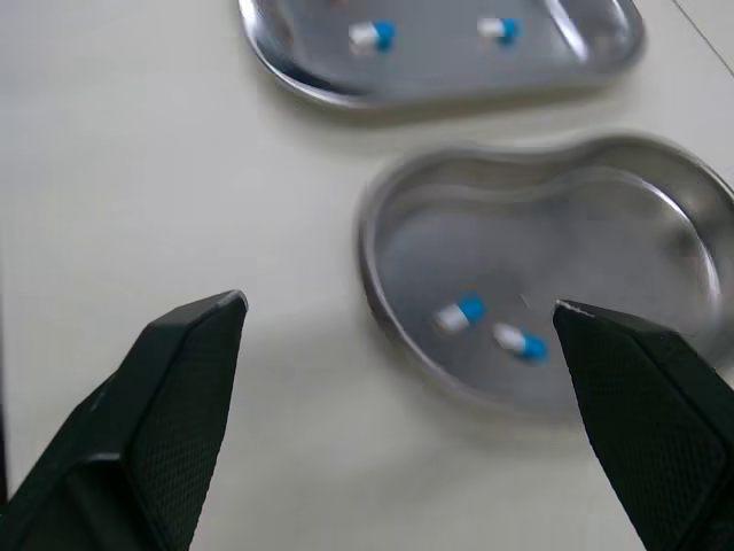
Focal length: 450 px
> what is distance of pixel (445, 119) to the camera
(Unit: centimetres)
roughly 21.0 cm
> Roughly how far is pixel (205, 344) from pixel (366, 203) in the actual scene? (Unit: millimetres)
roughly 111 mm
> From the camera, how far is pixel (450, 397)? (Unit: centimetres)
roughly 16.2 cm
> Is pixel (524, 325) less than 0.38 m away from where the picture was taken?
yes
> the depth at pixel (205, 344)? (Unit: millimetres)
roughly 76 mm
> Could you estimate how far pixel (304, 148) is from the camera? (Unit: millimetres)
roughly 192 mm
